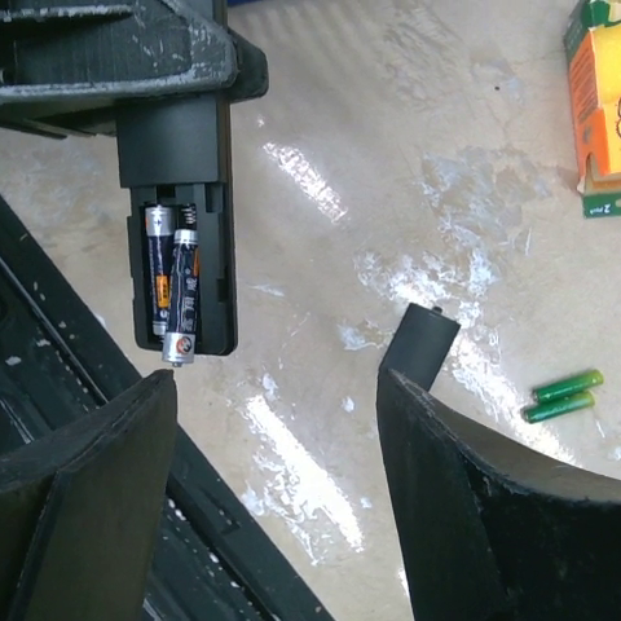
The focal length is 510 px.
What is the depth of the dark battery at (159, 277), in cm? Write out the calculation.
Real size ≈ 4.2 cm
Endpoints: (159, 206), (159, 335)
Size in the image = 335 - 206 = 129 px
Distance = focal length * real size / size in the image = 510 * 4.2 / 129 = 16.6 cm
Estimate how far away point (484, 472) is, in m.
0.073
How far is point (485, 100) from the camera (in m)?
0.361
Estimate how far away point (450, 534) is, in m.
0.085
